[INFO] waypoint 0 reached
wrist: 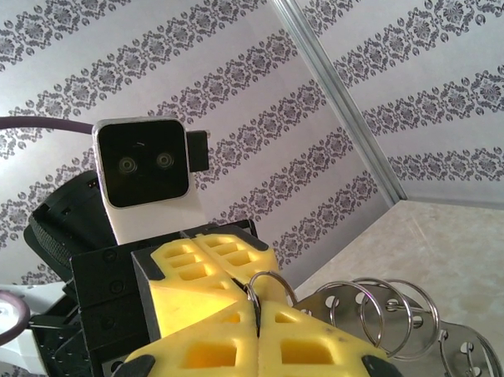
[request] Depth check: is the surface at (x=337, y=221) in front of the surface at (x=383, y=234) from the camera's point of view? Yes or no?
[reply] no
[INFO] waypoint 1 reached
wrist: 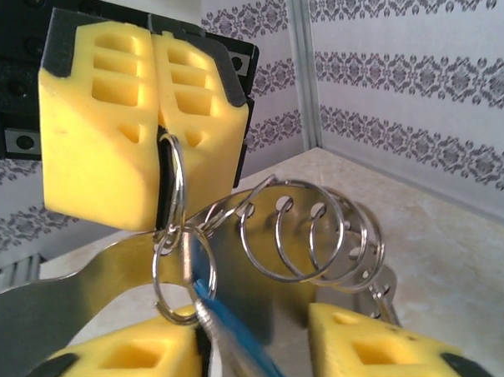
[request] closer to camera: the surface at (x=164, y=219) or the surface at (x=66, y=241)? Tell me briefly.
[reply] The surface at (x=164, y=219).
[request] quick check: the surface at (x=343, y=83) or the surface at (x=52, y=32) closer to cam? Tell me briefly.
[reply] The surface at (x=52, y=32), it seems.
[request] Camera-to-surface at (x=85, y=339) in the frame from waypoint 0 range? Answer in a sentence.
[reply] The surface at (x=85, y=339) in the frame from waypoint 0 sits about 0.149 metres away.
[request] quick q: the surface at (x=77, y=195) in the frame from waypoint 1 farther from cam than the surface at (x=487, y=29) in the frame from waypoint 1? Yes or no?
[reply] no
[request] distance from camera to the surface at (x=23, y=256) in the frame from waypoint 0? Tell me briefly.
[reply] About 0.650 metres.
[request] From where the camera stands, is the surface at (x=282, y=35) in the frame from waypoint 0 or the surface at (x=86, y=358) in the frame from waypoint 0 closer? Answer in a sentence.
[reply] The nearer one is the surface at (x=86, y=358) in the frame from waypoint 0.
